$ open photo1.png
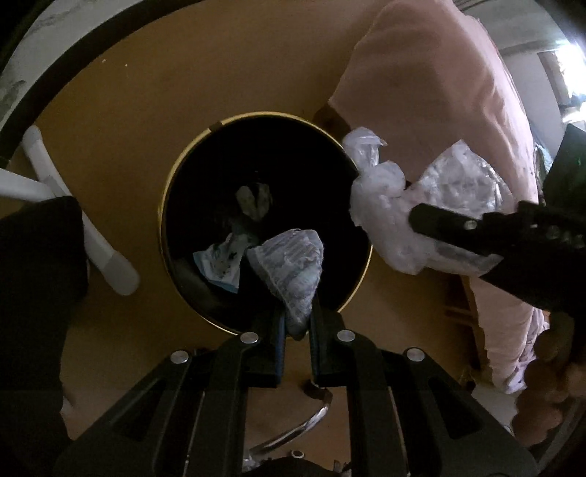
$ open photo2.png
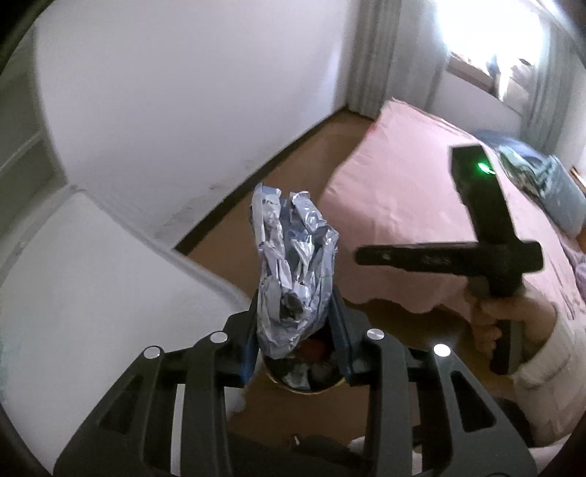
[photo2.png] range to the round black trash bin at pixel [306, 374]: 0.601 meters
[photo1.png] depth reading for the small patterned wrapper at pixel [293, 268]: 0.111 meters
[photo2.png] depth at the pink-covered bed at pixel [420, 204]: 0.632 meters
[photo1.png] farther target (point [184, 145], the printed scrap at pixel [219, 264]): point [184, 145]
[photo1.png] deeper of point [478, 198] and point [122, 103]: point [122, 103]
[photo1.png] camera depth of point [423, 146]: 0.273 meters
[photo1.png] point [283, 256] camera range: 0.117 meters
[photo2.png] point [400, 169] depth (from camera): 0.754 meters
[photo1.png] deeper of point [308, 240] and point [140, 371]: point [140, 371]
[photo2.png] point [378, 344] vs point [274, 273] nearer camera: point [378, 344]
